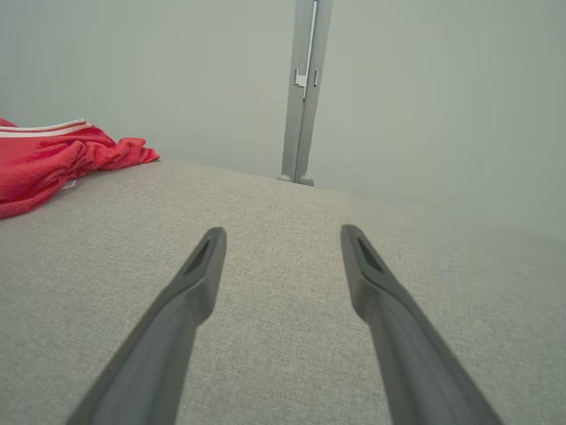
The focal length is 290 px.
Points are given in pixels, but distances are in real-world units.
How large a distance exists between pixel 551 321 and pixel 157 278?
1.166 feet

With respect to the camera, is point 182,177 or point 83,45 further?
point 83,45

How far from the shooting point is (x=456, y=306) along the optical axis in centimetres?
26.5

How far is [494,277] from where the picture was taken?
30.6 centimetres

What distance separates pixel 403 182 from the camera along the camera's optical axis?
0.73 m

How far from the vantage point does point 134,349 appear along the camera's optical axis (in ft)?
0.20

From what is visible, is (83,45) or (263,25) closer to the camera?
(263,25)

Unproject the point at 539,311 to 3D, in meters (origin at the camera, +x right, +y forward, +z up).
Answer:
(0.241, 0.274, -0.093)

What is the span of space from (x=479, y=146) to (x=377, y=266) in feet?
2.37

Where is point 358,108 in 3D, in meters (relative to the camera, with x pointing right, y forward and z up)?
(0.173, 0.669, 0.236)

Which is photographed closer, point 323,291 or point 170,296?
point 170,296

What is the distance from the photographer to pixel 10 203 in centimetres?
29.8

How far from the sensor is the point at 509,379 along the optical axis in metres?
0.21

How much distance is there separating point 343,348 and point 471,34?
647 millimetres

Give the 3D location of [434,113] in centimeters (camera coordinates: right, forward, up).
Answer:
(33.1, 64.3, 21.6)

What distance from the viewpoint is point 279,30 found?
610mm

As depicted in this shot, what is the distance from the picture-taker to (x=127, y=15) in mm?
643

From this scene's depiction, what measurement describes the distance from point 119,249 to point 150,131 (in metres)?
0.60

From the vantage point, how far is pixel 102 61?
0.70m

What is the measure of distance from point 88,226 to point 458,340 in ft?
1.19

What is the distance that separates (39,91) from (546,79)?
4.039ft

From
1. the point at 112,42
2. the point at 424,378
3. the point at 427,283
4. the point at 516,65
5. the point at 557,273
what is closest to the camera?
the point at 424,378

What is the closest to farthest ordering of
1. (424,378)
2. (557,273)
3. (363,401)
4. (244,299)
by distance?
(424,378) < (363,401) < (244,299) < (557,273)
